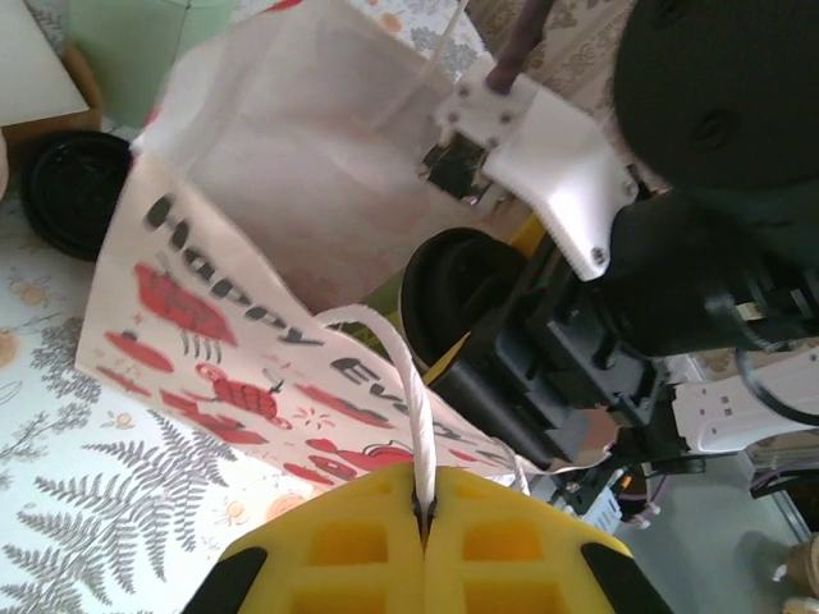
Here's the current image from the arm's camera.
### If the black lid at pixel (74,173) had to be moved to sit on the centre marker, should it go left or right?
right

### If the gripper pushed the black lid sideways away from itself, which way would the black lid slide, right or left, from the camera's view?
left

